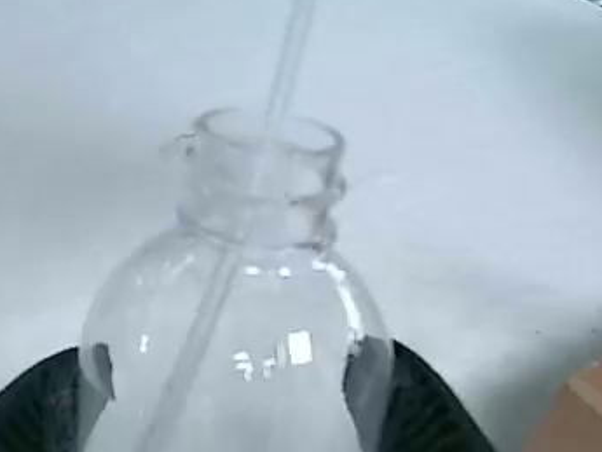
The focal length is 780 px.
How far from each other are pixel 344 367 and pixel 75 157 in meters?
0.27

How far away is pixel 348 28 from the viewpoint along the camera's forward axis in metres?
0.51

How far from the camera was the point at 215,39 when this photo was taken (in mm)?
474

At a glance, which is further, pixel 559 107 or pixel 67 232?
pixel 559 107

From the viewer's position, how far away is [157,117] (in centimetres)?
39.4

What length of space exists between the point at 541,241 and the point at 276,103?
148mm

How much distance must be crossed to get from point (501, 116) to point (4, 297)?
0.935 ft

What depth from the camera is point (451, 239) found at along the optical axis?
0.35m

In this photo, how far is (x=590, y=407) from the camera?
197 millimetres

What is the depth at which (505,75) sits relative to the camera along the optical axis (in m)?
0.48

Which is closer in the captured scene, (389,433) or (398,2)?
(389,433)

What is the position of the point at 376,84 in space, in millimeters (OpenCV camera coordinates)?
(42, -80, 455)

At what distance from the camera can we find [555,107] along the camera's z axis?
1.507 feet

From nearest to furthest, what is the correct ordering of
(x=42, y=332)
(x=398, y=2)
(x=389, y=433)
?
(x=389, y=433) → (x=42, y=332) → (x=398, y=2)

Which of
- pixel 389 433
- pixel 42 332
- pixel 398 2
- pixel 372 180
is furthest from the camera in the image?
pixel 398 2

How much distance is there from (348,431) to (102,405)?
3.6 cm

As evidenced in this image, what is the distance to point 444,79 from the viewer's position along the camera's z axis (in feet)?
1.55

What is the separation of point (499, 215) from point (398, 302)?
8.5 cm

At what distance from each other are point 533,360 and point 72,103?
9.82 inches

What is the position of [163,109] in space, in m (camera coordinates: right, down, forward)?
(-0.071, -0.060, 0.403)

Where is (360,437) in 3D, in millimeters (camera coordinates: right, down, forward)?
(9, 31, 114)

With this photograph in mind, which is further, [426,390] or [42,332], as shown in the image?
[42,332]

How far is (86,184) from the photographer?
0.34 metres
